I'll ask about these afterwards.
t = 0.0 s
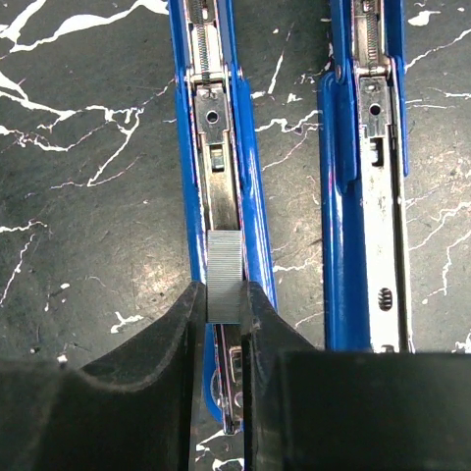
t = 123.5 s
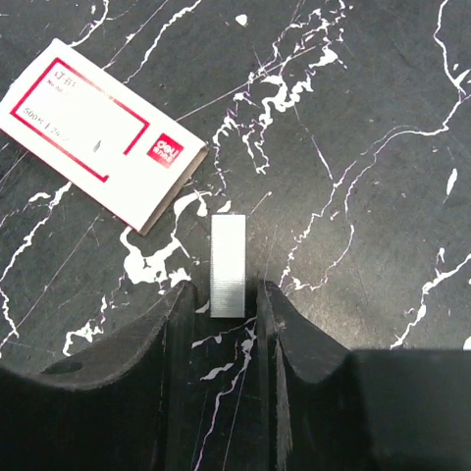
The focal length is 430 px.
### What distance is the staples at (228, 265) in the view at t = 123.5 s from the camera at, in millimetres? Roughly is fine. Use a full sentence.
The photo places the staples at (228, 265) in the view at t = 123.5 s at a depth of 152 mm.

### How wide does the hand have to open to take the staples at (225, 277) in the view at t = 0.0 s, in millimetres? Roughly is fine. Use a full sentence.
From the image, the width of the staples at (225, 277) in the view at t = 0.0 s is estimated at 13 mm.

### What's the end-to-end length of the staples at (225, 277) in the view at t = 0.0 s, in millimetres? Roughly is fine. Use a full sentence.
The span of the staples at (225, 277) in the view at t = 0.0 s along its longest direction is 33 mm.

